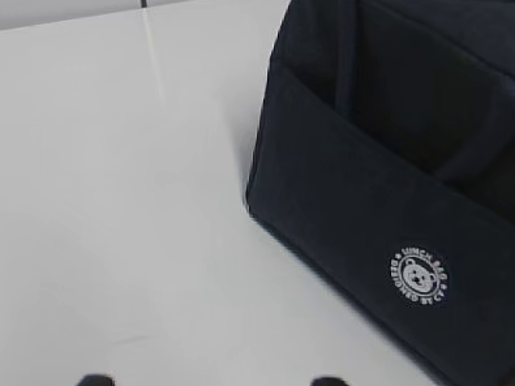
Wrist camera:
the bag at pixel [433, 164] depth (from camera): 31.9 centimetres
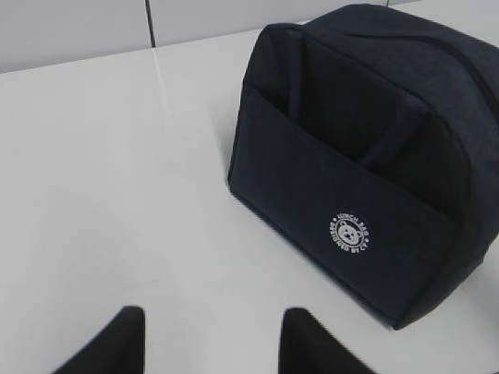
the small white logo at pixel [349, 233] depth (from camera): 35.3 centimetres
